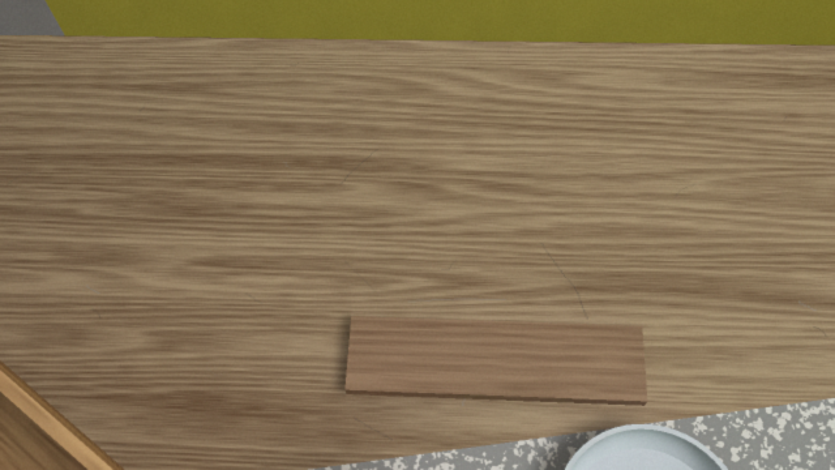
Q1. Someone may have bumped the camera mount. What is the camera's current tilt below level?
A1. 63 deg.

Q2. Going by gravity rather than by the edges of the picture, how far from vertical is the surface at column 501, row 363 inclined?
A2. 90 deg.

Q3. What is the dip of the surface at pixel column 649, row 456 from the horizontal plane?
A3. 1 deg.

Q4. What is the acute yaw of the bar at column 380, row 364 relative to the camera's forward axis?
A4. 84 deg.

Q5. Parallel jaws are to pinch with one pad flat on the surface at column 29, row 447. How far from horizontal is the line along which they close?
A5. 90 deg.

